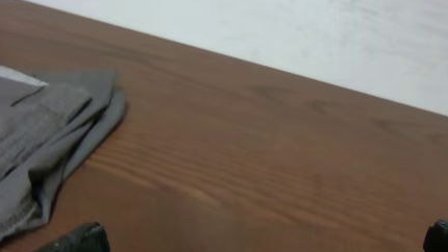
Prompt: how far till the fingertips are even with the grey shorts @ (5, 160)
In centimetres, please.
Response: 15.2 cm

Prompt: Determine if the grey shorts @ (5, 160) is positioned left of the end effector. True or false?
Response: true

